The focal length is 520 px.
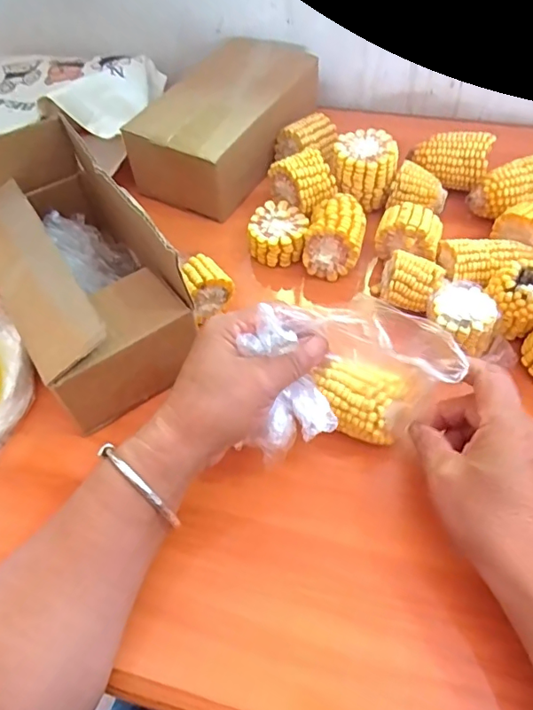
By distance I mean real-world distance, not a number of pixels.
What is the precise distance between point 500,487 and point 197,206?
387mm

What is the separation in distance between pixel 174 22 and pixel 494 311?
552 mm

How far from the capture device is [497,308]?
0.399m

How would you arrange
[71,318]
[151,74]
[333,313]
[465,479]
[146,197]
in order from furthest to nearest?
[151,74] > [146,197] > [71,318] > [333,313] > [465,479]

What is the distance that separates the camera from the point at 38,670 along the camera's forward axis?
0.263 meters

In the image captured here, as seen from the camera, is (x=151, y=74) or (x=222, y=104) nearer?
(x=222, y=104)

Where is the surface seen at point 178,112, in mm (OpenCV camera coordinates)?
(-88, -243, 522)

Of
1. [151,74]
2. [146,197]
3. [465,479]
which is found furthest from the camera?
[151,74]

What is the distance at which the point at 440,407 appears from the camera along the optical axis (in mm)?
351

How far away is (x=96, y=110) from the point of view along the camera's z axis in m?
0.540

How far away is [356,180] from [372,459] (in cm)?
26.6

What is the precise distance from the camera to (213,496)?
1.200 ft

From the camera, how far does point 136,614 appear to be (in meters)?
0.317

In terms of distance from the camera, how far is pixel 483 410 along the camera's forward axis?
30.0 cm

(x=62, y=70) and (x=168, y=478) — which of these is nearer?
(x=168, y=478)

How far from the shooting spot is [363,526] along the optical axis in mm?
346

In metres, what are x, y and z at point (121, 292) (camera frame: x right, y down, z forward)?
(-0.106, -0.046, 0.381)

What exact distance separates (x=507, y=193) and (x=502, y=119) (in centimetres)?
20.4

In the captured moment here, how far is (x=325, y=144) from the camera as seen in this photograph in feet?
1.758

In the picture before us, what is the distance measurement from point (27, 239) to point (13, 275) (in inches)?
1.29

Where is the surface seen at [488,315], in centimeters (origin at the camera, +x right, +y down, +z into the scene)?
(16.4, -3.0, 38.7)

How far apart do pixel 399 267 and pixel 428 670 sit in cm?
27.9

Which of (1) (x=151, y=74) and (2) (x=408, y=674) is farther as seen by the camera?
(1) (x=151, y=74)
